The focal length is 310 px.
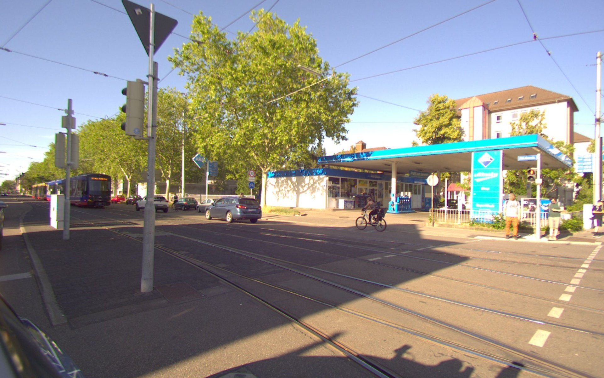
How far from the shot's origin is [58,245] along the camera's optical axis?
30.1 feet

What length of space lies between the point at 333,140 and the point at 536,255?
19.1 metres

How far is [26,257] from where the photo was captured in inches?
305

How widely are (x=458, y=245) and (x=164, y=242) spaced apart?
948cm

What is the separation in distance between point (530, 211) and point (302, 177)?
2074 centimetres

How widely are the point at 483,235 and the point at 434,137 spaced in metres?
55.6

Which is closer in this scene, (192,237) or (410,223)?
(192,237)

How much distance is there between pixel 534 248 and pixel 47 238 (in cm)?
1607

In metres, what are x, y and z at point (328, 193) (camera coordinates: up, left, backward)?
(-0.57, -3.00, -30.41)

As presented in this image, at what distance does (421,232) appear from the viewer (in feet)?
48.7

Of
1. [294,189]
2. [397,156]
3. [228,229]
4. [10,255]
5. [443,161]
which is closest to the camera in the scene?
[10,255]

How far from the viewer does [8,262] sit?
284 inches

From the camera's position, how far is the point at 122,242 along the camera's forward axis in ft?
32.2

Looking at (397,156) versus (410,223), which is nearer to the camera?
(410,223)

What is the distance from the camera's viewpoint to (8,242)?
404 inches

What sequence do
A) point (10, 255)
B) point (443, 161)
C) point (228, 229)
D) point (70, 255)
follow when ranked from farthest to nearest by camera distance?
point (443, 161)
point (228, 229)
point (10, 255)
point (70, 255)

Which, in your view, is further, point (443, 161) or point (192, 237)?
point (443, 161)

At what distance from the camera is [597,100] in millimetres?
22248

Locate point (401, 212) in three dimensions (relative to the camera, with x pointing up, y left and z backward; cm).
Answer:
(-207, -915, -2762)

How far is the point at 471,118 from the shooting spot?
54.5 meters

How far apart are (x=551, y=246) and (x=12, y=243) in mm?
17806

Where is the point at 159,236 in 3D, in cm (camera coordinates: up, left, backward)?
(-170, 501, -1144)

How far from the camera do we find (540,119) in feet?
151
